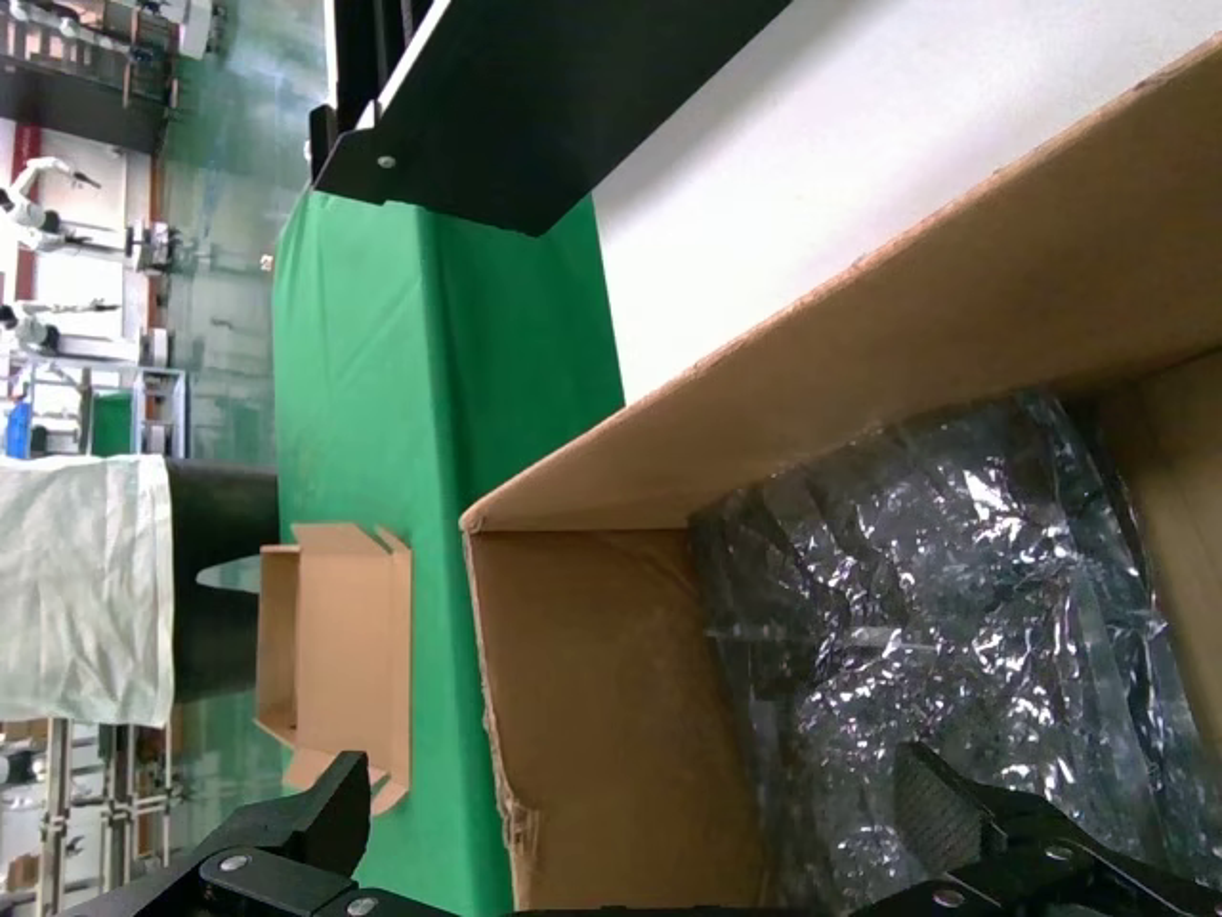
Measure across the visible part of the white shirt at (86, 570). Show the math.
Physical size ≈ 36.2 cm
Endpoints: (86, 457), (86, 721)
Size in the image = 721 - 457 = 264 px
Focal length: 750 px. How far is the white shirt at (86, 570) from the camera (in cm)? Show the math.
Distance from the camera = focal length * physical size / size in the image = 750 * 36.2 / 264 = 102.8 cm
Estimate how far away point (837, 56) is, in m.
0.358
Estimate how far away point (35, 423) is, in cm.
584.7
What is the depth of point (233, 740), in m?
4.875
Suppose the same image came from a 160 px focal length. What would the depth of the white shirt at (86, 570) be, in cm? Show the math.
Distance from the camera = focal length * physical size / size in the image = 160 * 36.2 / 264 = 21.9 cm
